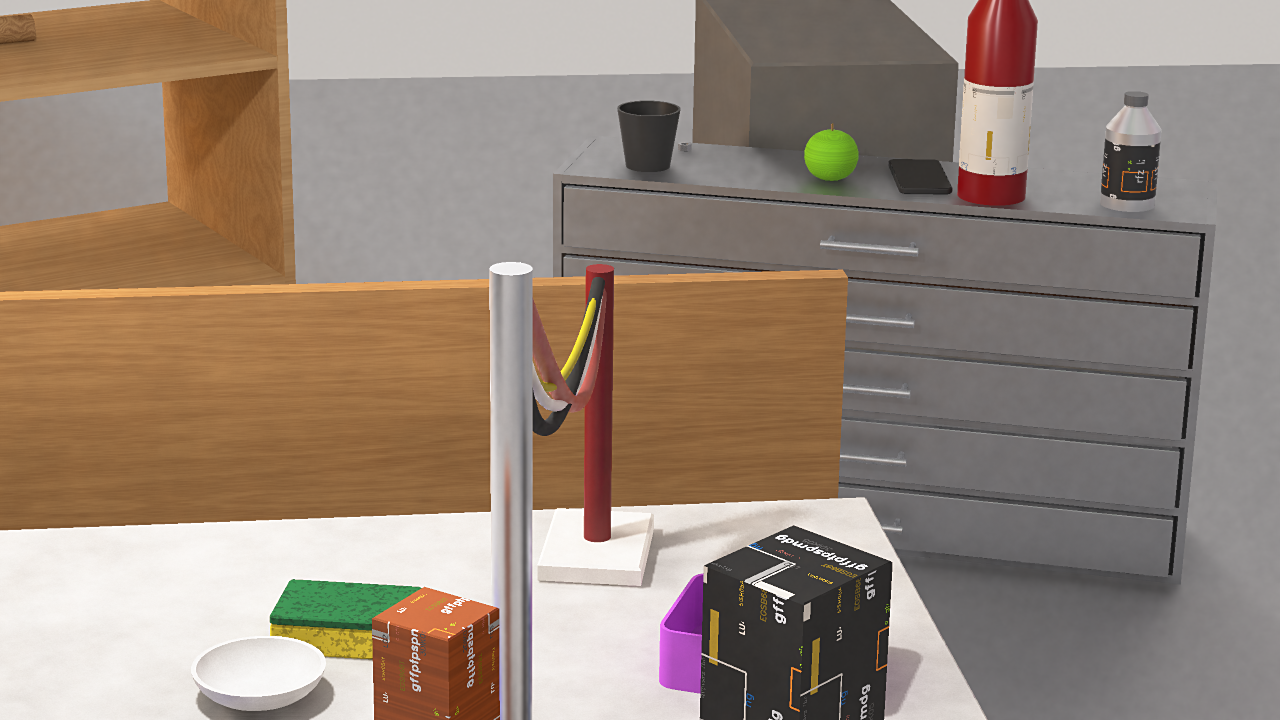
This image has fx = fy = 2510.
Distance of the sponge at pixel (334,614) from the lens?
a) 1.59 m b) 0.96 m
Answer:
a
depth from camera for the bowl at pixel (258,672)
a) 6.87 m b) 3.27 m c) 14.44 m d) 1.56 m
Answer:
d
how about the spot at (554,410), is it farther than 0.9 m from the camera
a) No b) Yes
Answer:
b
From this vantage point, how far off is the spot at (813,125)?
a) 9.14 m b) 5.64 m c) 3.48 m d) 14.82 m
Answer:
c
